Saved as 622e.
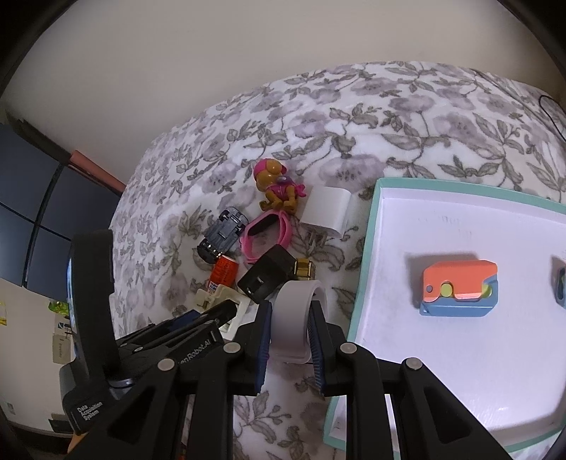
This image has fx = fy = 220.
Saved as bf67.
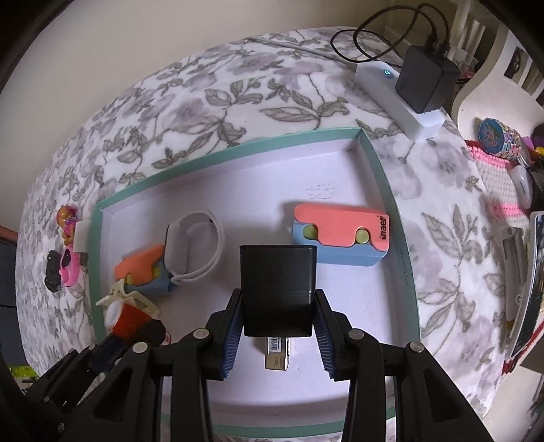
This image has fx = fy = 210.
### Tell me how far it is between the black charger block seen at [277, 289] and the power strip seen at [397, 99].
~21.7 centimetres.

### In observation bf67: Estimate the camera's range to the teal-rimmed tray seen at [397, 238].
~13.2 centimetres.

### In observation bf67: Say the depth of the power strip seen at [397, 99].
~15.3 centimetres.

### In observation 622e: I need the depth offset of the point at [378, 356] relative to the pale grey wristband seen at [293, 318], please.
~4.2 centimetres.

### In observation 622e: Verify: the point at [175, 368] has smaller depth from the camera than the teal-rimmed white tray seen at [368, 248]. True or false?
True.

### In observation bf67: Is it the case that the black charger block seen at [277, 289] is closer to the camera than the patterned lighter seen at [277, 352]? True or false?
True.

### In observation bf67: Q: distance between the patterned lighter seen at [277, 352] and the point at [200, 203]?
~14.2 centimetres.

